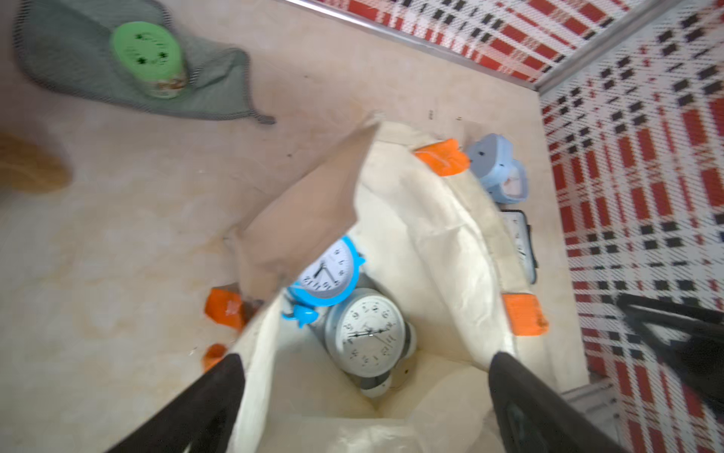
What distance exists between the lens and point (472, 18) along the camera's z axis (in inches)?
22.79

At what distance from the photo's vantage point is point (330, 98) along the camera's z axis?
1.518 ft

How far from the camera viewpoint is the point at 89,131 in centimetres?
32.2

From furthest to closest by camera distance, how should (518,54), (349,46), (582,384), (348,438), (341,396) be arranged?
(518,54)
(582,384)
(349,46)
(341,396)
(348,438)

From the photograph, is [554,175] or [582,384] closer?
[582,384]

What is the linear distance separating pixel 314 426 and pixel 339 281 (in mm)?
169

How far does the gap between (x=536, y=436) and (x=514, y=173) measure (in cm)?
59.1

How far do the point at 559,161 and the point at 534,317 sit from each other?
0.655m

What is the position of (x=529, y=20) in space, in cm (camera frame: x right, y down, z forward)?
(37.6, -43.7, 58.3)

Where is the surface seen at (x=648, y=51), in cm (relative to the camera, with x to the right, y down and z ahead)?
(61.7, -35.3, 55.3)

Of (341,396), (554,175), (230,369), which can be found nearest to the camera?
(230,369)

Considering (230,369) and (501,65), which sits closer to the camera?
(230,369)

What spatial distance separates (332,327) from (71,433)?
287 mm

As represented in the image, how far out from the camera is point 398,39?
558mm

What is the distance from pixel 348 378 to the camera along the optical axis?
1.202ft

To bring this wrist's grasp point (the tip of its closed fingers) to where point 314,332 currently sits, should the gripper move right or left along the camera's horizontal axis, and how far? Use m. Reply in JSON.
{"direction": "left", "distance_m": 0.075}

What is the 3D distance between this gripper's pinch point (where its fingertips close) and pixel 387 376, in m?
0.304

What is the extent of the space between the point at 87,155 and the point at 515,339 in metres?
0.535

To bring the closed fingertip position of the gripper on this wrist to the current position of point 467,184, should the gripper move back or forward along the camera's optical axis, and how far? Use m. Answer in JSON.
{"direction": "forward", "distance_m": 0.151}

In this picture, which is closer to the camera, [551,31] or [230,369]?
[230,369]

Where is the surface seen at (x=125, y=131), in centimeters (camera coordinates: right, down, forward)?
(-31.8, -11.4, 33.6)

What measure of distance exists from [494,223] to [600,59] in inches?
27.94

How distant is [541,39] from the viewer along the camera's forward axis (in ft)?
2.049

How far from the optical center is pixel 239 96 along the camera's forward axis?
1.292 feet

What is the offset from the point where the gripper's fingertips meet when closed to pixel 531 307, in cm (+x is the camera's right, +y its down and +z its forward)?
(16.3, 2.7, 15.5)

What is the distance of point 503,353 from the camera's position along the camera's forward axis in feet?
0.298

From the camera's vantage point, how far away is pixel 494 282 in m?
0.267
